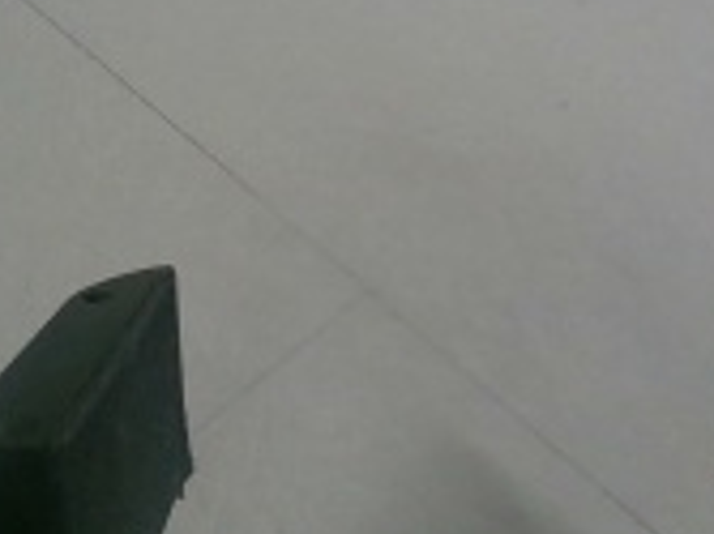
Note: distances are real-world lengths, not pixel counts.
If I drew a straight line from the point at (690, 198) to the point at (19, 151), how long would it be? A rough figure will do.
Around 13 cm

If I drew a straight line from the point at (113, 224) to the point at (348, 108), how long would it be? A rough figure will do.
Around 5 cm

If I drew a straight line from the point at (365, 57) to the point at (348, 177), how long would it be? A rough figure will do.
Around 3 cm

Range to the point at (19, 151)? A rough figure will do.
Around 18 cm

Give the depth of the point at (348, 108) relative to the camera. A rough figure will do.
Around 19 cm

Is the camera more than 32 cm away from the point at (365, 57)? True or false?
False

Estimate the distance from the camera to the point at (348, 177). A rough figure will do.
Around 18 cm

Depth estimate for the point at (515, 318), please. A rough figure will do.
Around 16 cm

